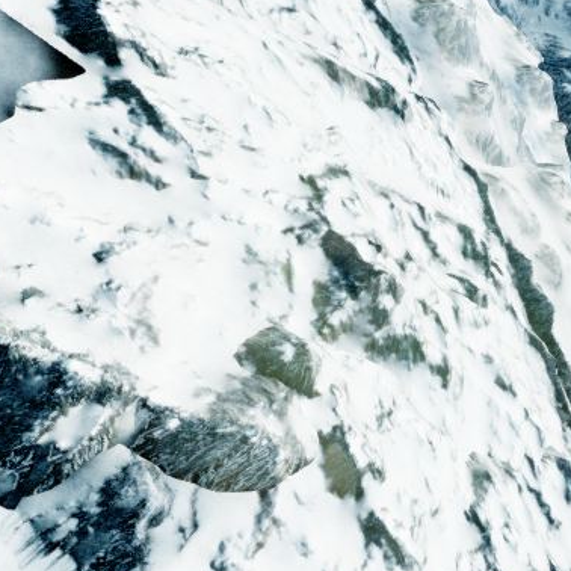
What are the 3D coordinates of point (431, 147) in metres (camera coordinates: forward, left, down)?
(5.61, -1.78, -1.67)

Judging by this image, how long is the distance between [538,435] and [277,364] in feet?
9.96

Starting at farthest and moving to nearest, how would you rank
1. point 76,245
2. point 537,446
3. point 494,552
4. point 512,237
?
point 512,237
point 537,446
point 494,552
point 76,245

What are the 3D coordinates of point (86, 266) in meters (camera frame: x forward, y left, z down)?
(1.88, 0.71, -0.07)

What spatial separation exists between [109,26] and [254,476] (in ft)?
6.91

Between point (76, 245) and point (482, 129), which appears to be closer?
point (76, 245)

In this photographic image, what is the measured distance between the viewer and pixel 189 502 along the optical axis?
1775 millimetres

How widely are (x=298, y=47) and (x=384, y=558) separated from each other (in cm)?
385

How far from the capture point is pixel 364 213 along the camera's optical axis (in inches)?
130

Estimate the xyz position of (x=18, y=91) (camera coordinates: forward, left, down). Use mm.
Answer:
(2011, 1019, -758)

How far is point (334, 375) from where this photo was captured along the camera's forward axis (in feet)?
8.07

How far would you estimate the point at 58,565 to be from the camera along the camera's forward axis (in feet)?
5.11

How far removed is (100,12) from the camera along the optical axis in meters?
2.33

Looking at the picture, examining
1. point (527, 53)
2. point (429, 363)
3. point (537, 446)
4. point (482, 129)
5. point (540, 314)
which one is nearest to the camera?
point (429, 363)

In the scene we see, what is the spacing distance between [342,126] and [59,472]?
3.51m

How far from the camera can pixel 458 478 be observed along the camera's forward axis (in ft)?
9.66

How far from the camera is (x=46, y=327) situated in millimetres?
1631

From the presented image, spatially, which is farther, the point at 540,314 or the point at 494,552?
the point at 540,314

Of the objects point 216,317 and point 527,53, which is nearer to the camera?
point 216,317

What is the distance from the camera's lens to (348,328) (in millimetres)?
2725

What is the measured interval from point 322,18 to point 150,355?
4097mm

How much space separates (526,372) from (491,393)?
4.02 feet

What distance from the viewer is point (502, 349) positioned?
4.38 meters
